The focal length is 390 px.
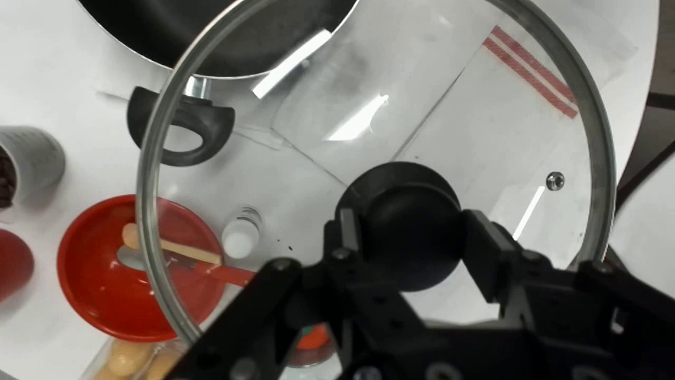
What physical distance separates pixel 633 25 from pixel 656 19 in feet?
0.09

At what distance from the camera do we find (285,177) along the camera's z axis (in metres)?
0.44

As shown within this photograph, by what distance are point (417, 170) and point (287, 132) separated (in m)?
0.27

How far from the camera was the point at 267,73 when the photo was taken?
393 millimetres

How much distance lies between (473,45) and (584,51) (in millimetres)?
125

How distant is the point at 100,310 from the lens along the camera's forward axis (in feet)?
1.37

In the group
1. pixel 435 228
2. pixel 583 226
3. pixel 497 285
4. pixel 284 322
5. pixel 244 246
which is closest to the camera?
pixel 284 322

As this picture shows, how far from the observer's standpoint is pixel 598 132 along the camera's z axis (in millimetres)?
201

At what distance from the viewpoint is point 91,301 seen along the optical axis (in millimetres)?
414

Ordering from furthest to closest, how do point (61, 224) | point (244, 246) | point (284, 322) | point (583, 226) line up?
point (583, 226)
point (61, 224)
point (244, 246)
point (284, 322)

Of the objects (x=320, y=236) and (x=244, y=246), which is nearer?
(x=244, y=246)

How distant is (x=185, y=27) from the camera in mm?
388

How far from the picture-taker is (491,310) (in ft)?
1.64

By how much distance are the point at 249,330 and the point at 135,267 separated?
1.345 ft

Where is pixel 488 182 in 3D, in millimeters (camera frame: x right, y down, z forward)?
(177, -10, 458)

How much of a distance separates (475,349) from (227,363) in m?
0.06

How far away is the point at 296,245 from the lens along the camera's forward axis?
1.498 feet

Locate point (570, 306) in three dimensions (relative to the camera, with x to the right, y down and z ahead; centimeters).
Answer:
(5.7, 2.9, 9.6)

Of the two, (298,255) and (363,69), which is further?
(298,255)

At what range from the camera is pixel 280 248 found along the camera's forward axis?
45.6cm

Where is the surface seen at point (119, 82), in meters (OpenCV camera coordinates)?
(-0.224, -0.111, 0.396)

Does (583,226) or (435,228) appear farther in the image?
(583,226)

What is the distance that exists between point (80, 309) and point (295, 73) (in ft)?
1.09
